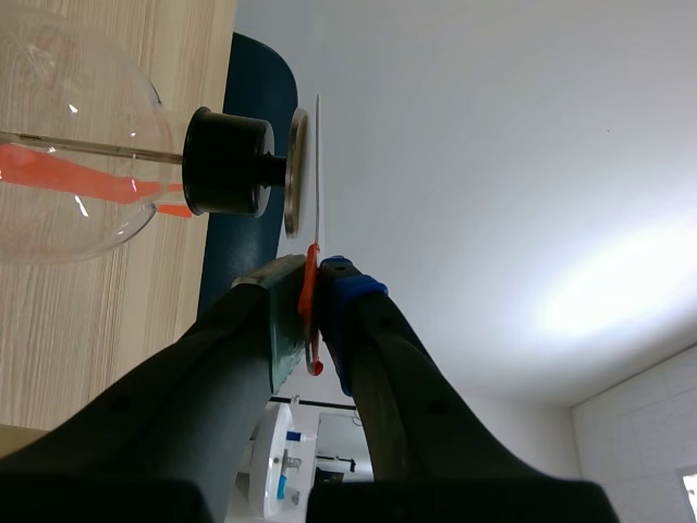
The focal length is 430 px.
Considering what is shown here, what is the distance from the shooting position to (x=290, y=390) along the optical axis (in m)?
2.467

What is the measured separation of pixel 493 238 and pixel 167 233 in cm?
115.8

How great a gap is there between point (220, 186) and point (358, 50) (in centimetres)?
90.6

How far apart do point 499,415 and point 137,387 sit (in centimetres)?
271.2

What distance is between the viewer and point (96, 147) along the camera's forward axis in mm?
136

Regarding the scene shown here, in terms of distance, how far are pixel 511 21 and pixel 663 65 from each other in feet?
1.141

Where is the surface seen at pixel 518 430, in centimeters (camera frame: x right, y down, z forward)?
(94.4, 99.1, 243.5)

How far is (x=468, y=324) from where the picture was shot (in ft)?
6.072

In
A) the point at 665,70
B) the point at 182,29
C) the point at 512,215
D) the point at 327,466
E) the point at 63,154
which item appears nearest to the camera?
the point at 63,154

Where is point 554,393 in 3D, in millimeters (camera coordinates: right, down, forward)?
(1116, 754, 2360)

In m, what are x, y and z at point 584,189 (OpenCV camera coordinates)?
(0.645, -0.197, 1.189)

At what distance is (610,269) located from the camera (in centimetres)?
146.2

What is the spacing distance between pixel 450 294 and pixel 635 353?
97.2 centimetres

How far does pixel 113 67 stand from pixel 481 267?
1480 millimetres

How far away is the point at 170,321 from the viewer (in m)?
0.464

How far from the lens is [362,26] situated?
2.926 feet

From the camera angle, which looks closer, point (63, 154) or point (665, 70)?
point (63, 154)

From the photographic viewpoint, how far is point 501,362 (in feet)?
6.933

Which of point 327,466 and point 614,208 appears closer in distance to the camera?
point 614,208

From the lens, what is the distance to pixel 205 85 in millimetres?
475

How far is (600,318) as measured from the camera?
1711mm

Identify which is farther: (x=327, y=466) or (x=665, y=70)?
(x=327, y=466)

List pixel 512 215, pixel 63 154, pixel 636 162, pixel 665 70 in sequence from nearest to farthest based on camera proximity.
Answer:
pixel 63 154 < pixel 665 70 < pixel 636 162 < pixel 512 215
